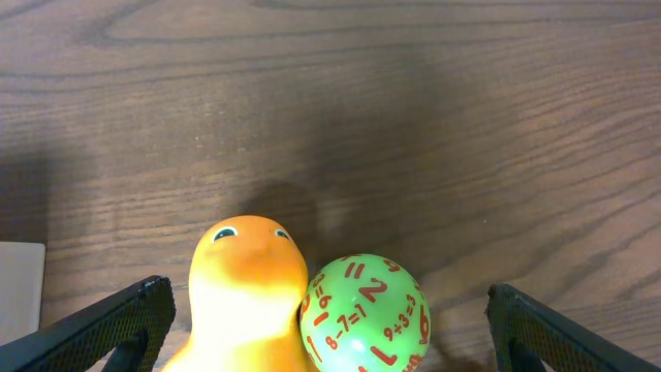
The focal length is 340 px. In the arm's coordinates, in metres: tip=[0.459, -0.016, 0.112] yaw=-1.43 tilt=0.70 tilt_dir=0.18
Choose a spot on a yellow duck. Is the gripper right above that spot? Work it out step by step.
Yellow duck: pixel (249, 270)
Going straight down, the gripper lands at: (331, 295)
Gap right in the image: about -0.038 m
Gap up in the image: about 0.011 m
Image right, in the arm's axes = (cos(yaw), sin(yaw)) = (cos(-1.43), sin(-1.43)) = (0.140, -0.990)
Image up, in the arm's axes = (-sin(yaw), cos(yaw)) = (0.990, 0.140)
Move = gap right * image right + gap up * image up = -0.038 * (0.140, -0.990) + 0.011 * (0.990, 0.140) = (0.006, 0.039) m
New position = tip + move = (0.459, -0.016) + (0.006, 0.039) = (0.465, 0.023) m
Distance to move = sqrt(0.006^2 + 0.039^2) = 0.039 m
Lined up (within 0.02 m)? 0.039 >= 0.02, so no
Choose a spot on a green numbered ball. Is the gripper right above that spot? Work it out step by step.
Green numbered ball: pixel (366, 326)
Going straight down, the gripper lands at: (331, 295)
Gap right in the image: about 0.015 m
Gap up in the image: about -0.011 m
Image right, in the arm's axes = (cos(yaw), sin(yaw)) = (cos(-1.43), sin(-1.43)) = (0.140, -0.990)
Image up, in the arm's axes = (-sin(yaw), cos(yaw)) = (0.990, 0.140)
Move = gap right * image right + gap up * image up = 0.015 * (0.140, -0.990) + (-0.011) * (0.990, 0.140) = (-0.009, -0.016) m
New position = tip + move = (0.459, -0.016) + (-0.009, -0.016) = (0.450, -0.032) m
Distance to move = sqrt((-0.009)^2 + (-0.016)^2) = 0.018 m
Lined up (within 0.02 m)? 0.018 < 0.02, so yes
